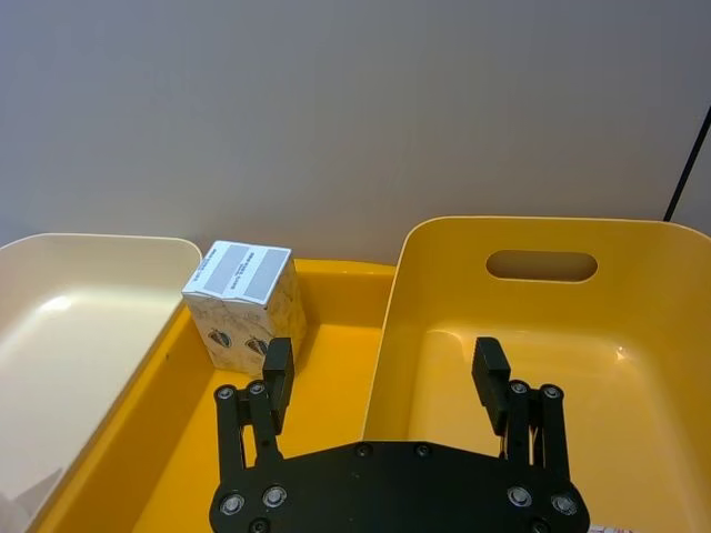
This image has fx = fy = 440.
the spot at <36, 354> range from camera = 0.43m.
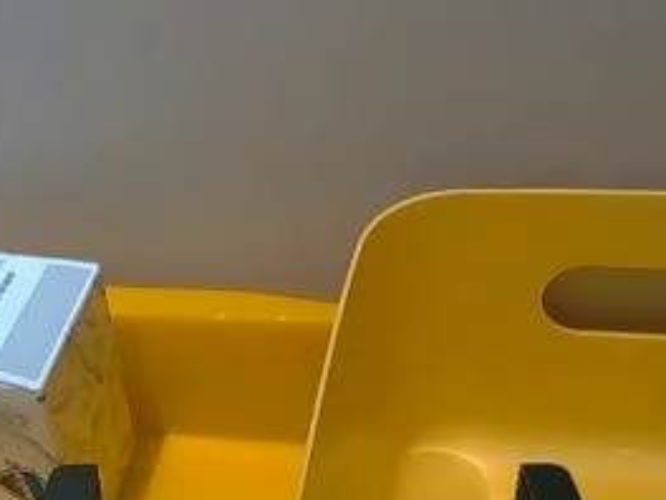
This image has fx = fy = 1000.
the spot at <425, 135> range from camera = 0.33m.
